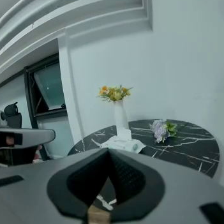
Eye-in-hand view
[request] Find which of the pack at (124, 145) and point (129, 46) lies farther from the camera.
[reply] Point (129, 46)
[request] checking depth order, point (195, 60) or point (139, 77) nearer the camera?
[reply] Point (195, 60)
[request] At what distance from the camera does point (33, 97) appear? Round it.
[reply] 54 inches
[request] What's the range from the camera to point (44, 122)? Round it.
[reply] 57 inches
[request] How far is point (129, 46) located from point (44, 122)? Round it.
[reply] 66 inches
